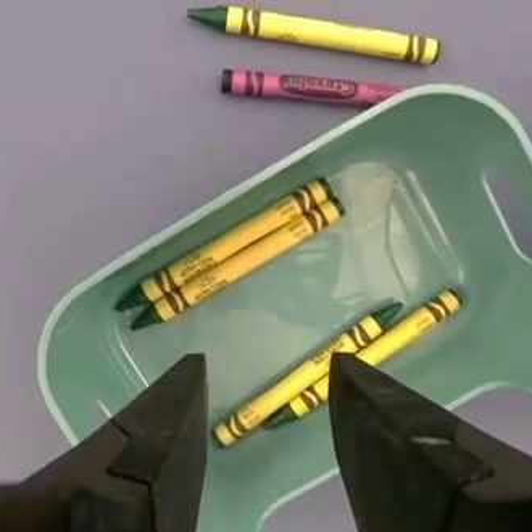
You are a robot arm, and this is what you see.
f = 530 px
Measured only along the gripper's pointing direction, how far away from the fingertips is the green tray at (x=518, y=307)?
7.3 centimeters
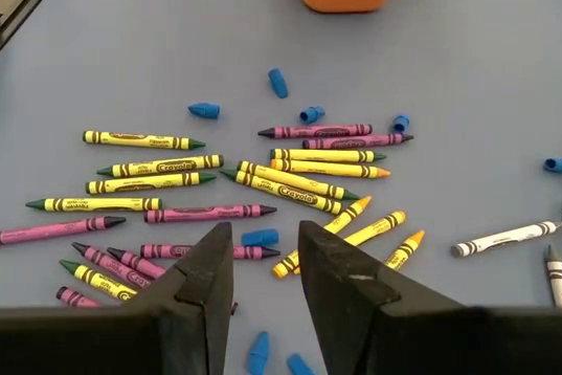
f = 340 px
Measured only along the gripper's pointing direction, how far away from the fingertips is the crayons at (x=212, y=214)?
11.7 centimeters
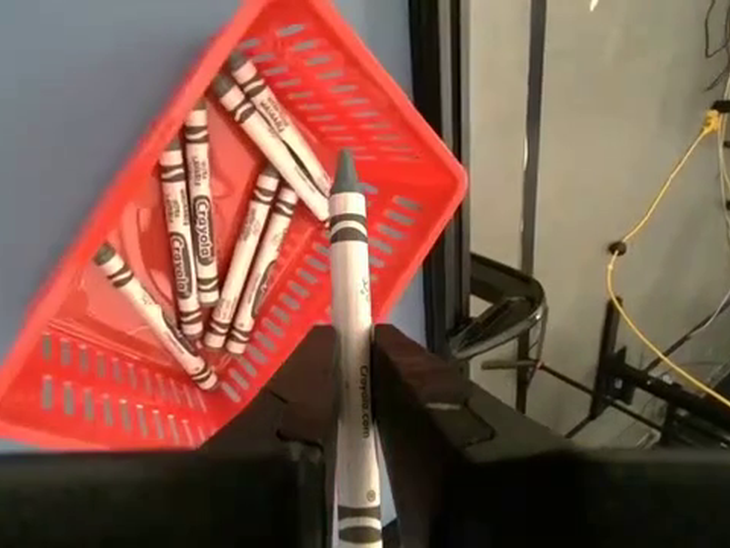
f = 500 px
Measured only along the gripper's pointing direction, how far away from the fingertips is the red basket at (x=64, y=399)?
3.9 centimeters
